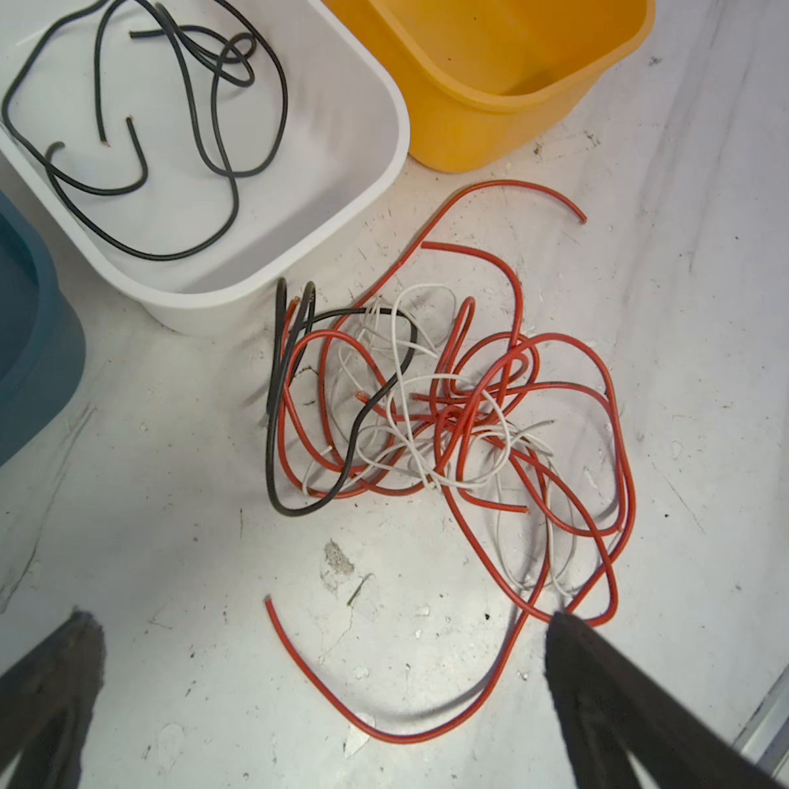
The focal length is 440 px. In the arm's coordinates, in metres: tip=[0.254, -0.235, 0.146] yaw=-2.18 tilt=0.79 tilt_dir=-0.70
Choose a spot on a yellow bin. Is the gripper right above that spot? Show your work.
Yellow bin: at (495, 67)
Spot straight below the gripper: (299, 590)
Offset right in the image ≈ 0.132 m
Offset up in the image ≈ 0.315 m
Image right, in the arm's axes = (cos(yaw), sin(yaw)) = (cos(-2.18), sin(-2.18)) = (-0.572, -0.820)
Image up, in the arm's axes = (-sin(yaw), cos(yaw)) = (0.820, -0.572)
Move = offset right · image right + offset up · image up = 0.132 · (-0.572, -0.820) + 0.315 · (0.820, -0.572) = (0.183, -0.288) m
Target = tip + move = (0.254, -0.235) + (0.183, -0.288) = (0.437, -0.523) m
Length of the move = √(0.183² + (-0.288)²) = 0.341 m
Lined up (within 0.02 m)? 0.341 ≥ 0.02, so no
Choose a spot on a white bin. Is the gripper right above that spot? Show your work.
White bin: at (346, 138)
Spot straight below the gripper: (299, 590)
Offset right in the image ≈ 0.021 m
Offset up in the image ≈ 0.221 m
Image right, in the arm's axes = (cos(yaw), sin(yaw)) = (cos(-2.18), sin(-2.18)) = (-0.572, -0.820)
Image up, in the arm's axes = (-sin(yaw), cos(yaw)) = (0.820, -0.572)
Move = offset right · image right + offset up · image up = 0.021 · (-0.572, -0.820) + 0.221 · (0.820, -0.572) = (0.169, -0.144) m
Target = tip + move = (0.254, -0.235) + (0.169, -0.144) = (0.423, -0.379) m
Length of the move = √(0.169² + (-0.144)²) = 0.222 m
Lined up (within 0.02 m)? 0.222 ≥ 0.02, so no
